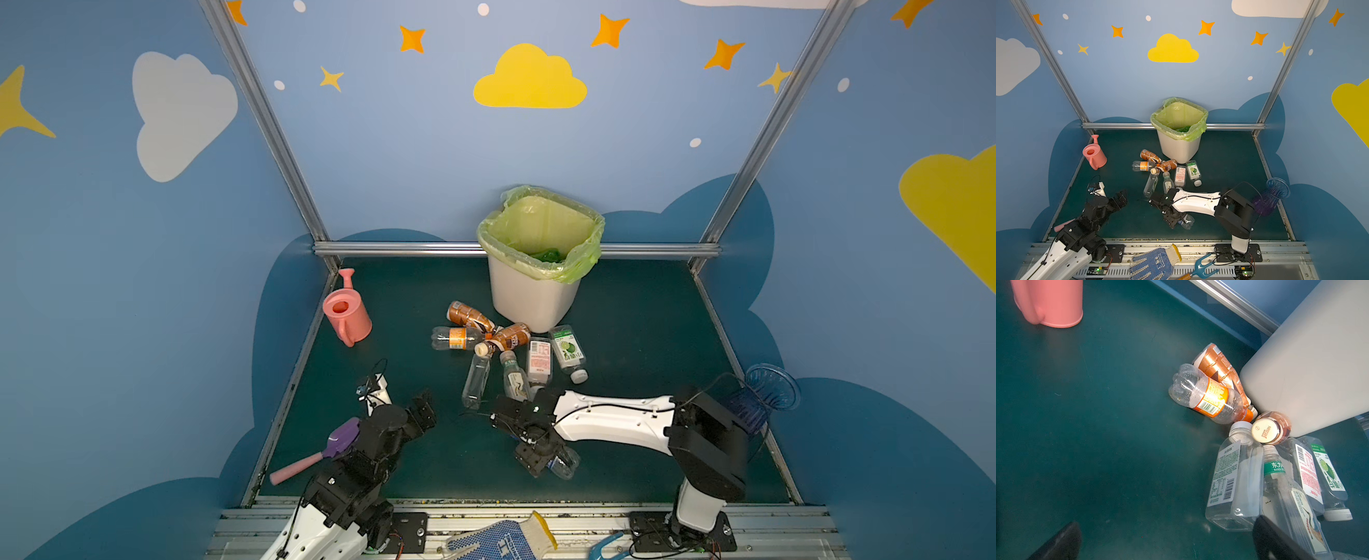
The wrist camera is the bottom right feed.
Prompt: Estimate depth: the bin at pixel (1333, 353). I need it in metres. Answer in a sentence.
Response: As far as I can tell, the bin at pixel (1333, 353) is 0.266 meters from the camera.

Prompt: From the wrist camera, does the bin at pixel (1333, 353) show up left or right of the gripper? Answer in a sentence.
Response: For alignment with the bin at pixel (1333, 353), the direction of travel is right.

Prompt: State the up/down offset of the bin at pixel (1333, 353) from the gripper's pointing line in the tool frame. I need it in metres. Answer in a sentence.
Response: According to the wrist camera, the bin at pixel (1333, 353) sits relative to the claw's center line at 0.064 meters up.

